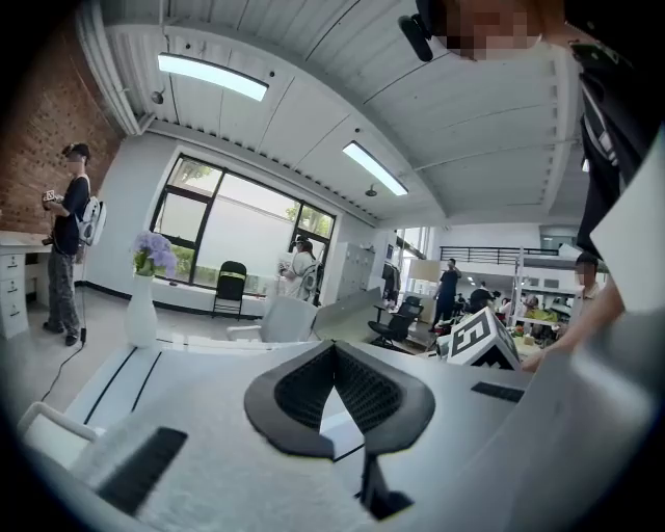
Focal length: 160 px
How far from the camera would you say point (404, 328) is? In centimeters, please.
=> Around 228.0 cm.
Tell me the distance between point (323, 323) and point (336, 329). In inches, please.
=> Around 9.4 in, point to point.
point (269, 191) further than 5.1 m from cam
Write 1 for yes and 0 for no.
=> 0
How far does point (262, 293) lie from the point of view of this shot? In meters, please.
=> About 2.953 m from the camera.
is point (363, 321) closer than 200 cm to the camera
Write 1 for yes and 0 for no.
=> 0
